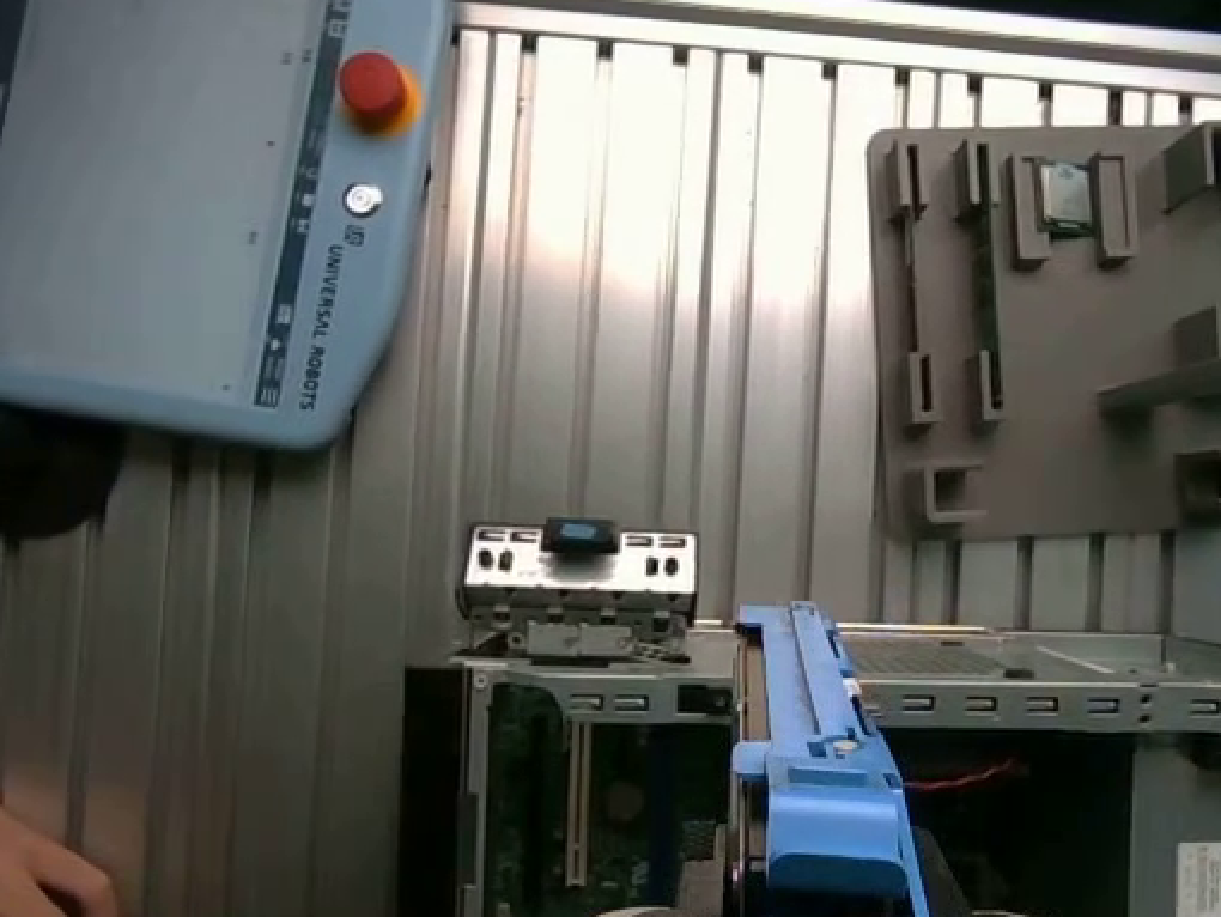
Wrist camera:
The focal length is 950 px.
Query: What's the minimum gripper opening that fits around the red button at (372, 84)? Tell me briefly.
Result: To grasp the red button at (372, 84), the gripper must open about 1.2 in.
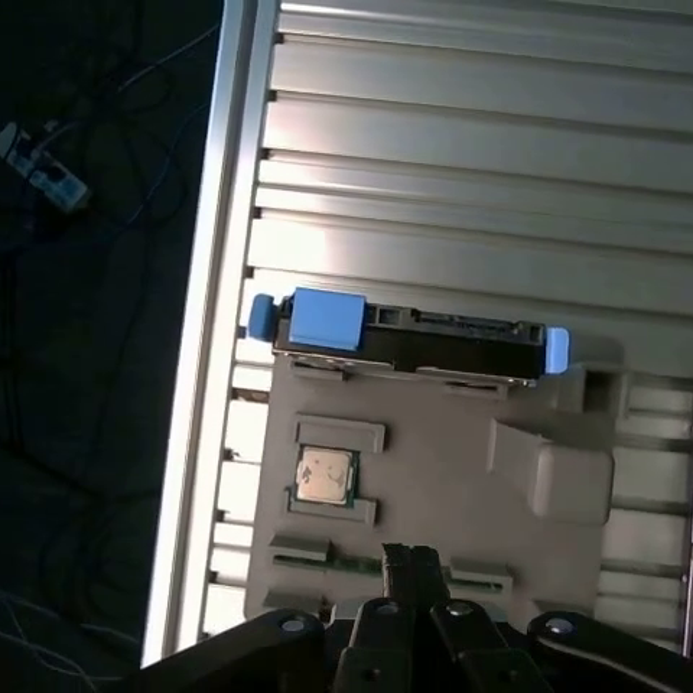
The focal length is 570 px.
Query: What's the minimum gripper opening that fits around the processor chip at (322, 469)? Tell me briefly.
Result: To grasp the processor chip at (322, 469), the gripper must open about 1.4 in.
